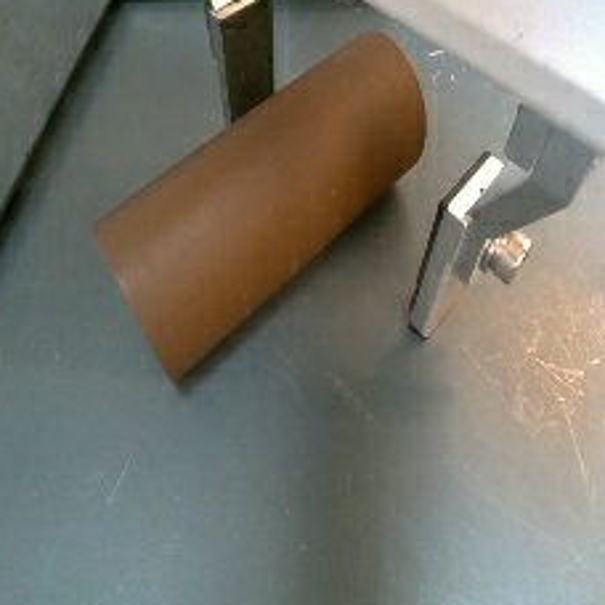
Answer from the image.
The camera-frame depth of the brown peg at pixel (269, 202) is 11 cm.
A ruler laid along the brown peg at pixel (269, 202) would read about 10 cm.
